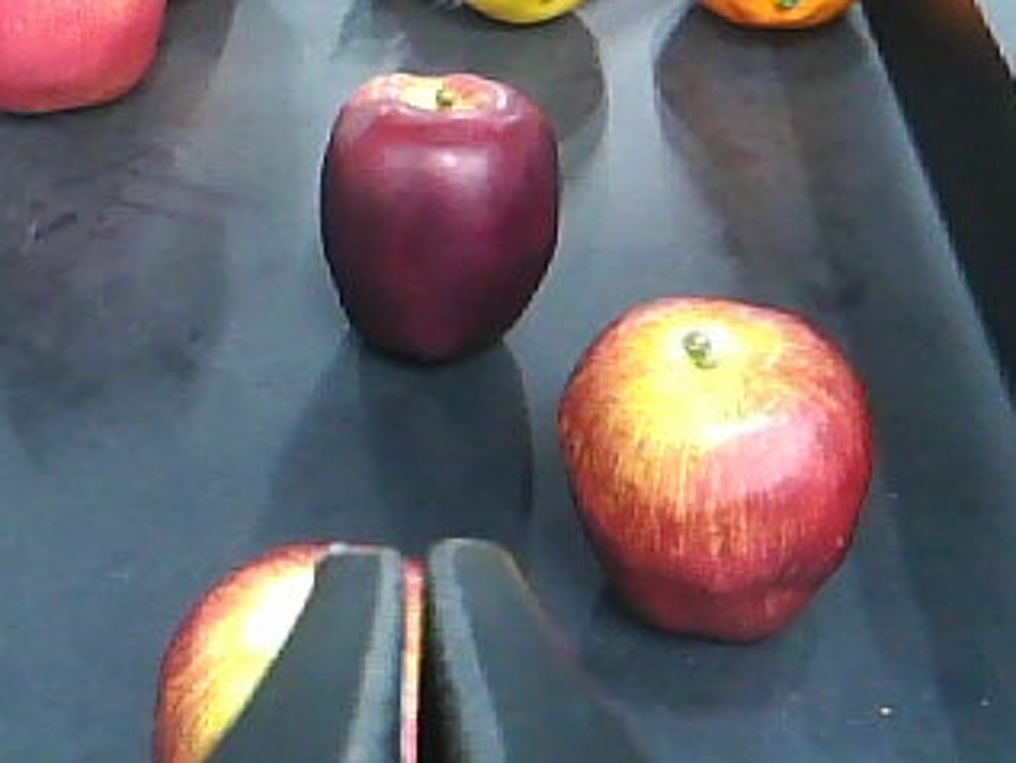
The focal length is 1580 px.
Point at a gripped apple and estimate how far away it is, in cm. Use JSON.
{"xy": [713, 415], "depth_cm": 36.9}
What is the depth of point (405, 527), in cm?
43.9
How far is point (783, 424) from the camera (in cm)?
36.7
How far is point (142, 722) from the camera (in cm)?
38.4
